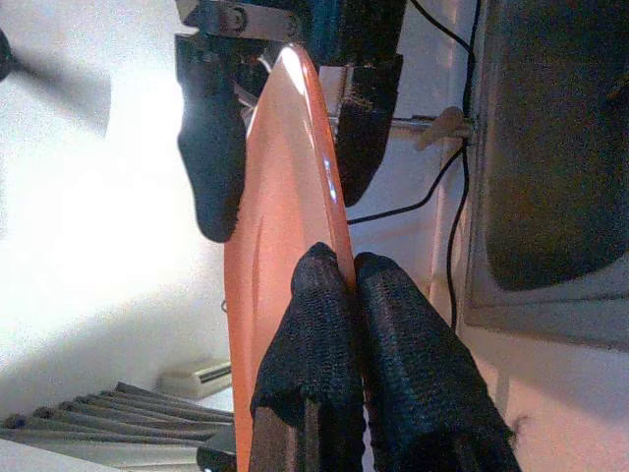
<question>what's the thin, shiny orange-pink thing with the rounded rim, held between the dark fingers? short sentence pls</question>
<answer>It's a plate, seen nearly edge-on.</answer>
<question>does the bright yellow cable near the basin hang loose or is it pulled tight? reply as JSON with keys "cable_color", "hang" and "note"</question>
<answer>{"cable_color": "black", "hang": "loose", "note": "no yellow cable in view, the cables near the basin are black"}</answer>
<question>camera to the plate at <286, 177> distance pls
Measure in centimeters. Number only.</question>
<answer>16.9</answer>
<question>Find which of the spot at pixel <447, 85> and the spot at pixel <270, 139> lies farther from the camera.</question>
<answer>spot at pixel <447, 85></answer>
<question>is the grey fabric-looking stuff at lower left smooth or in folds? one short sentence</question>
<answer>It's gathered in folds.</answer>
